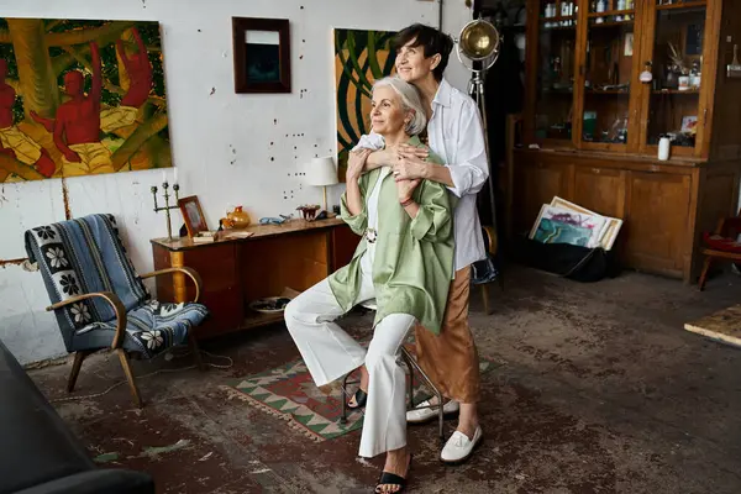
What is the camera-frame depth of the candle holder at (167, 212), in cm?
435.2
